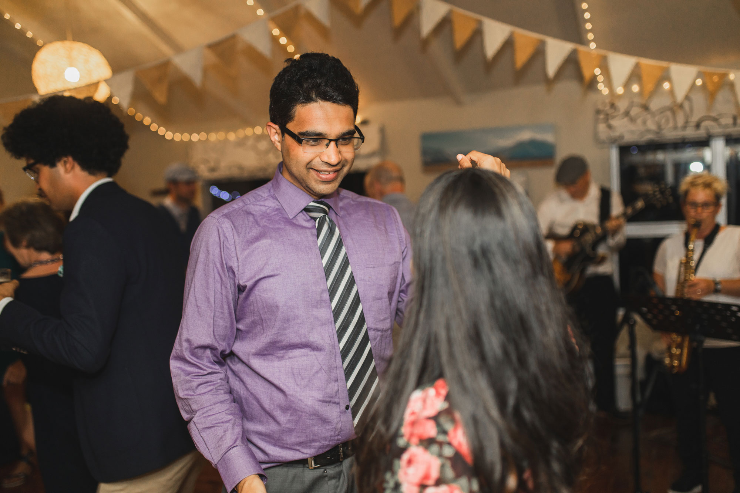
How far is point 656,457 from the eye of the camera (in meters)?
3.29

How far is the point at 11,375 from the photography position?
2.79 m

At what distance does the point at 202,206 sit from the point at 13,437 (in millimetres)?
3489

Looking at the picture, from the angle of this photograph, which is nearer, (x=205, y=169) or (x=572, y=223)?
(x=572, y=223)

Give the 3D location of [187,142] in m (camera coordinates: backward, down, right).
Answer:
(-6.57, -1.26, -2.22)

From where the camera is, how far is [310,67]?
1.24 metres

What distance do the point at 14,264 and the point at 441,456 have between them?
3257mm

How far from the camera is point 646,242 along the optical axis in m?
5.09

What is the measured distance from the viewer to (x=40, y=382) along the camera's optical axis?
1745mm

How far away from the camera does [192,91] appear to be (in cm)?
598

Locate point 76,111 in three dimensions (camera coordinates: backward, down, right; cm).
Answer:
(-155, -39, -84)

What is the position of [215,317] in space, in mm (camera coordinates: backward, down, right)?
(-1153, 153, -329)

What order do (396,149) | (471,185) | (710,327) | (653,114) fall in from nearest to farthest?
1. (471,185)
2. (710,327)
3. (653,114)
4. (396,149)

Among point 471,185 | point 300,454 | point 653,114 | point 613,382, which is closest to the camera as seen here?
point 471,185

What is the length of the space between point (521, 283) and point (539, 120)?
4.90 meters

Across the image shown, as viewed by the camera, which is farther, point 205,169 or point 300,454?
point 205,169

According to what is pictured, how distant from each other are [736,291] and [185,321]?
2.72 metres

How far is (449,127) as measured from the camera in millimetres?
5617

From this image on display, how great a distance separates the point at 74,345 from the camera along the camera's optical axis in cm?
131

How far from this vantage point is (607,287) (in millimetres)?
4039

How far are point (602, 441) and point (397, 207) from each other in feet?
6.96

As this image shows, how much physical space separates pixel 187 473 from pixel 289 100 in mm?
1144

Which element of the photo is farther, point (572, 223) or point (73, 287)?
point (572, 223)
